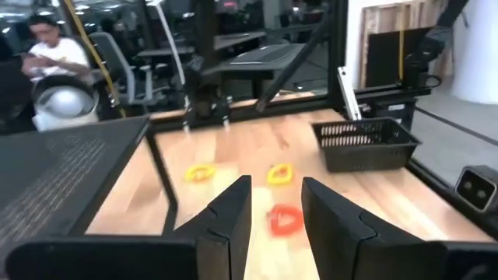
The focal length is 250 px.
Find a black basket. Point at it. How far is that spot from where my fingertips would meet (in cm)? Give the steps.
Where the fingertips would meet: pixel (274, 186), depth ~ 11.0 cm
Black basket: pixel (374, 148), depth ~ 39.8 cm
Forward = object depth - fingertip depth = 39.8 - 11.0 = 28.8 cm
Right of the fingertips ~ 18.6 cm
Down from the fingertips ~ -1.0 cm
Straight-line distance = sqrt(forward**2 + right**2 + down**2) = sqrt(28.8**2 + 18.6**2 + (-1.0)**2) = 34.3 cm
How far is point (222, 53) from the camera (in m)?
0.612
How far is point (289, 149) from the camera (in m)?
0.524
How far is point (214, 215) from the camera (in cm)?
6.9
